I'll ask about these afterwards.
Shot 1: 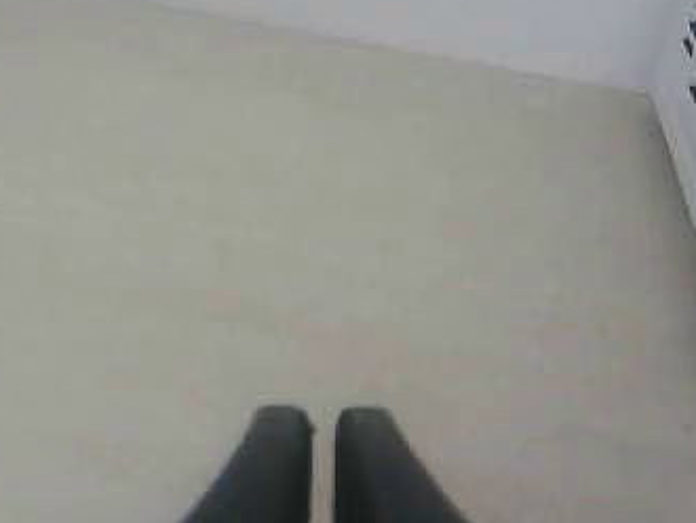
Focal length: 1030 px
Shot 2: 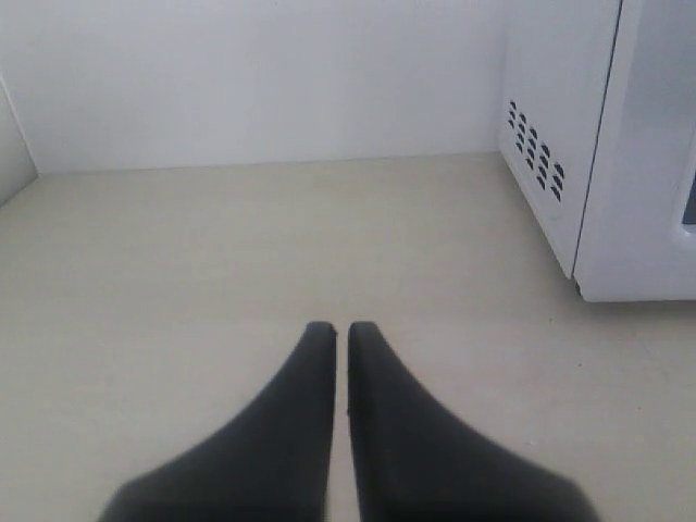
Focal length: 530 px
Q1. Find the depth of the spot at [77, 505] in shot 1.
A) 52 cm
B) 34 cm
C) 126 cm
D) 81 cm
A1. B

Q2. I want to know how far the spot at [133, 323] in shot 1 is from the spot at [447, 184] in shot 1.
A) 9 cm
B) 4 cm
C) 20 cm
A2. C

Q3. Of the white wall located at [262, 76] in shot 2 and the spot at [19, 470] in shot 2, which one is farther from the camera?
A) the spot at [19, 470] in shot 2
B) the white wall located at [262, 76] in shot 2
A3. B

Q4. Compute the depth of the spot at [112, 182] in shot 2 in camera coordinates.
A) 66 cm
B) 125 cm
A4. A

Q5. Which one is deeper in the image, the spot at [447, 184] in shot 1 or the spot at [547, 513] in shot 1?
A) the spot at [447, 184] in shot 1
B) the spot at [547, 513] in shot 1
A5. A

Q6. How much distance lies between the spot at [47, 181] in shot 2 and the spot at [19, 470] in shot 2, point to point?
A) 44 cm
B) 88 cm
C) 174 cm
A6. A

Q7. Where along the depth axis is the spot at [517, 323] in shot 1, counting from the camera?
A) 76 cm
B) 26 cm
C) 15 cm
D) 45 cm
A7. D

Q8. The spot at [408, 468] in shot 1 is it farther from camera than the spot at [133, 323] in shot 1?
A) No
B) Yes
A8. A

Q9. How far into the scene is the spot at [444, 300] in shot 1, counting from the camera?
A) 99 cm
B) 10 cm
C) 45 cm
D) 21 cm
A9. C

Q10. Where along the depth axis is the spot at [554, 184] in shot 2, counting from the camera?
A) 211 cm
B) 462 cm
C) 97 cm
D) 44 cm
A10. D

